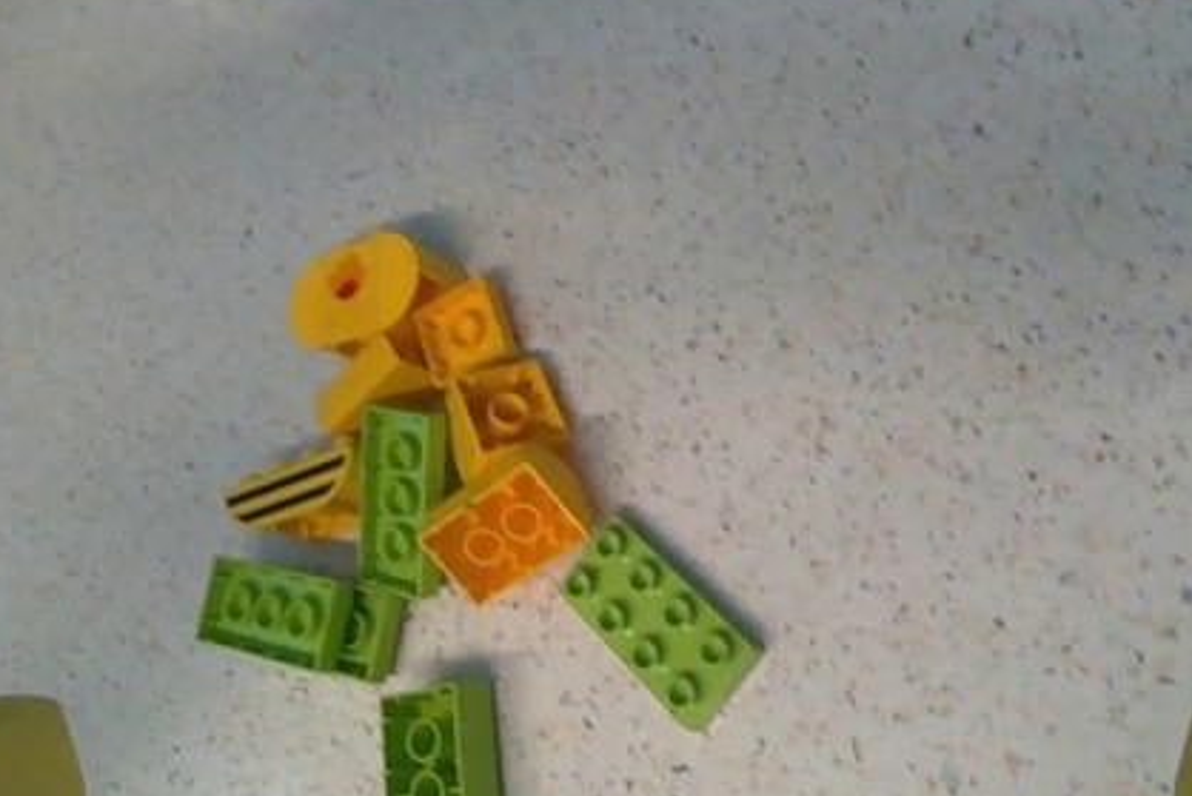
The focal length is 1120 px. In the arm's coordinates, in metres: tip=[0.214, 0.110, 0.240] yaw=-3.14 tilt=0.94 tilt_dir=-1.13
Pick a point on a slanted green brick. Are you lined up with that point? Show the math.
Slanted green brick: at (406, 440)
Going straight down, the gripper lands at: (1081, 748)
Gap right in the image ≈ -0.199 m
Gap up in the image ≈ 0.100 m
Image right, in the arm's axes = (cos(yaw), sin(yaw)) = (cos(-3.14), sin(-3.14)) = (-1.000, -0.002)
Image up, in the arm's axes = (-sin(yaw), cos(yaw)) = (0.002, -1.000)
Move = gap right · image right + gap up · image up = -0.199 · (-1.000, -0.002) + 0.100 · (0.002, -1.000) = (0.199, -0.100) m
Goal = tip + move = (0.214, 0.110) + (0.199, -0.100) = (0.413, 0.010) m
Length of the move = √(0.199² + (-0.100)²) = 0.223 m
Lined up (within 0.02 m)? 0.223 ≥ 0.02, so no
